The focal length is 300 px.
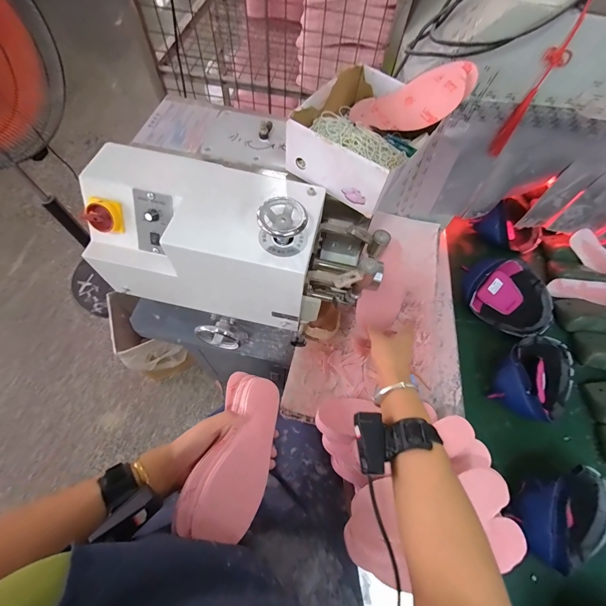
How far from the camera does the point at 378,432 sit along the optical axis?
368mm

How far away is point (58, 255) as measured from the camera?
1.398 metres

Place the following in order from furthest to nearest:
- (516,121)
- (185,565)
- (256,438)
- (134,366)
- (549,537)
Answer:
1. (134,366)
2. (516,121)
3. (549,537)
4. (256,438)
5. (185,565)

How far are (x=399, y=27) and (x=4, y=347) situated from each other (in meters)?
1.742

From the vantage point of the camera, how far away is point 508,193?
73.5cm

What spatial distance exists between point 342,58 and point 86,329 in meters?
1.371

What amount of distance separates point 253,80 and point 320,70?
6.75 inches

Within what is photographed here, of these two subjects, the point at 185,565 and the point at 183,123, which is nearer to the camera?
the point at 185,565

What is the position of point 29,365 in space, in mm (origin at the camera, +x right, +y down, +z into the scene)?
(-1123, 255, 1224)

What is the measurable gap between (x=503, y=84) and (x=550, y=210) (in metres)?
0.376

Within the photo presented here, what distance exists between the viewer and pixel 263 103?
0.787 meters

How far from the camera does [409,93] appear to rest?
507mm

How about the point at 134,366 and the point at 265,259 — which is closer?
the point at 265,259

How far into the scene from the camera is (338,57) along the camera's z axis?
686mm

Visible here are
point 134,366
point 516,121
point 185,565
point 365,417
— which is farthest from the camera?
point 134,366

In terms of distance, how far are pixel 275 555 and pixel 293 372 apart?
11.46 inches

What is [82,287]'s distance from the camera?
4.311 ft

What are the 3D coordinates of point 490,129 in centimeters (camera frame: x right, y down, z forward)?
(37.4, -34.5, 59.4)

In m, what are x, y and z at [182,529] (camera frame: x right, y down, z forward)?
(-0.142, 0.267, 0.352)

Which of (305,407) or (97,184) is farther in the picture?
(305,407)

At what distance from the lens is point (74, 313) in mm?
1315

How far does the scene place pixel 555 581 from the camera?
1.687 ft

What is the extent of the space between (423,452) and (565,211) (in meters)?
0.769
